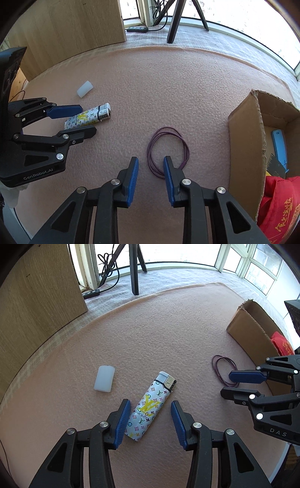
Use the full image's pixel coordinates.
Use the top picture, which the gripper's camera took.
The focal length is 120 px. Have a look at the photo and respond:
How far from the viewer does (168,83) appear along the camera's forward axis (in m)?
0.160

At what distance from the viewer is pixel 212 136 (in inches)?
5.04

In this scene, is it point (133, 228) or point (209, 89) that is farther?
point (209, 89)

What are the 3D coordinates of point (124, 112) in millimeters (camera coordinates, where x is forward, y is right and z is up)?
(150, -34, 23)

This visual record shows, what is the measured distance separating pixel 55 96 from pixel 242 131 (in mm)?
333

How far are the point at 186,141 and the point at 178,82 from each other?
88mm

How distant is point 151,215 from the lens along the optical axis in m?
0.104

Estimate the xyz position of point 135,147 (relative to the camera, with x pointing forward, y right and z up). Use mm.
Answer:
(133, -18, -20)

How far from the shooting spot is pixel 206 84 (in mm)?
155

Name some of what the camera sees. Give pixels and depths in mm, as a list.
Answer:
- open cardboard box (246, 143): 85 mm

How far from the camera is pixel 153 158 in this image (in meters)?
0.126

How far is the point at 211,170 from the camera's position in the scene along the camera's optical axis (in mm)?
115

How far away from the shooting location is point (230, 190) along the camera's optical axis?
9.6cm

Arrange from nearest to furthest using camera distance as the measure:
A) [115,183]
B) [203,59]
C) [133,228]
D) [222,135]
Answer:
[115,183] → [133,228] → [222,135] → [203,59]

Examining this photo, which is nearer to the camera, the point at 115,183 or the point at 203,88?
the point at 115,183

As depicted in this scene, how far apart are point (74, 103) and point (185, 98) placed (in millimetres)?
183

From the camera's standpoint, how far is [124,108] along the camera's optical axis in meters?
0.152

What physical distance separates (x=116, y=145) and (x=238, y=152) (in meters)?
0.141
